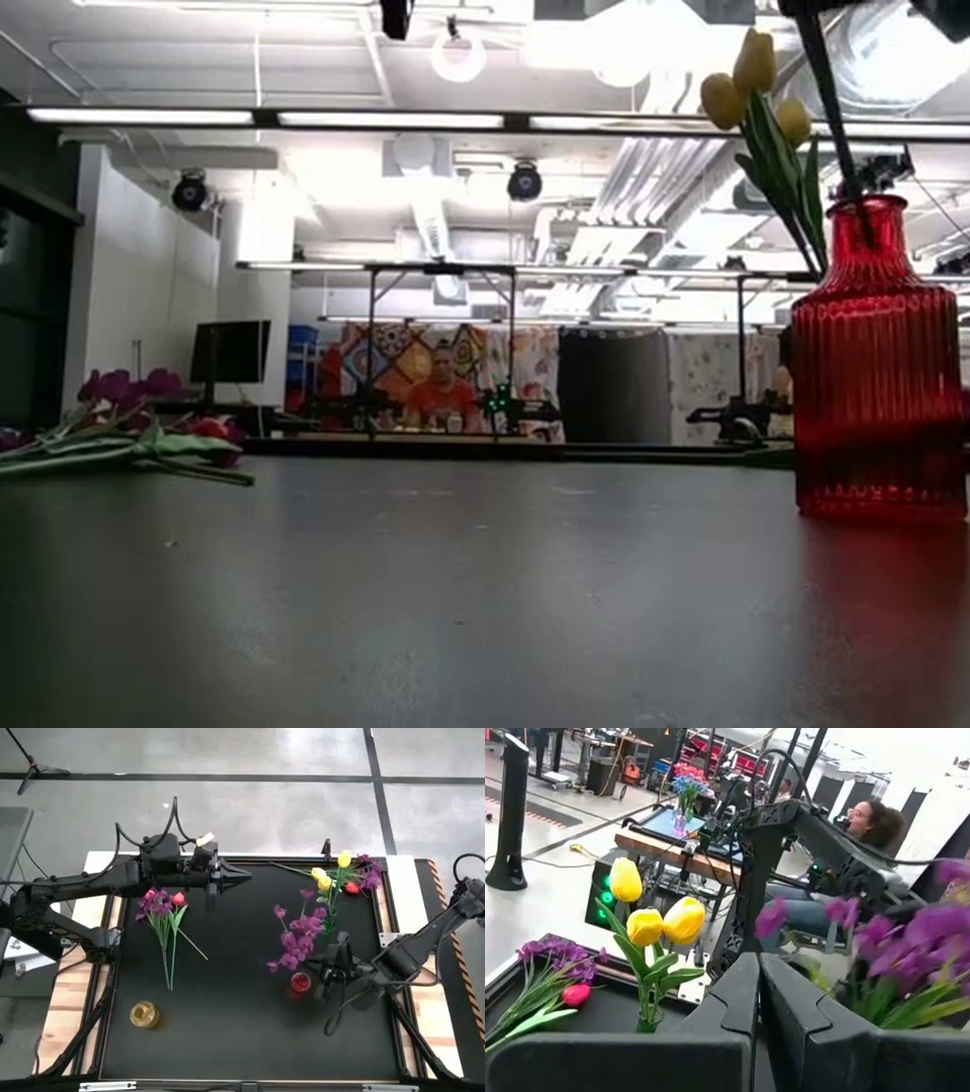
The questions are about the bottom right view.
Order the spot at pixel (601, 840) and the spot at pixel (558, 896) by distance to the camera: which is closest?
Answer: The spot at pixel (558, 896)
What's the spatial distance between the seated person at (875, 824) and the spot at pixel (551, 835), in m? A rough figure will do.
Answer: Approximately 3.2m
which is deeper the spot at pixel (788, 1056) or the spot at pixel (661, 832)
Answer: The spot at pixel (661, 832)
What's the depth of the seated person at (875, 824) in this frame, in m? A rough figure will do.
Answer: Approximately 1.8m
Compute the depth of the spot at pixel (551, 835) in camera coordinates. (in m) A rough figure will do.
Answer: Approximately 3.4m
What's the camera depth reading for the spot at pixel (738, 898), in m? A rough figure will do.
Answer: Approximately 0.6m
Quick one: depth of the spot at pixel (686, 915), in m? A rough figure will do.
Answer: Approximately 0.3m
